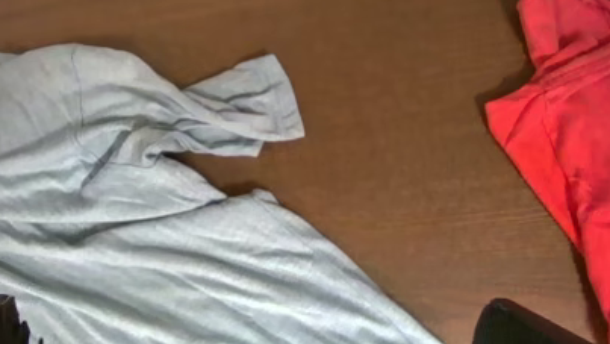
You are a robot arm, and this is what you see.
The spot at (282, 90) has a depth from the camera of 15.9 inches.
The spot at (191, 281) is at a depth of 15.0 inches.
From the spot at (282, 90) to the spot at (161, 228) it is 5.9 inches.
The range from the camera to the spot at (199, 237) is 15.2 inches.
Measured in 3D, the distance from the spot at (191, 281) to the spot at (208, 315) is 1.1 inches.
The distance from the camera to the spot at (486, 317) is 3.9 inches.
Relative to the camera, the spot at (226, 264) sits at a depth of 15.1 inches.
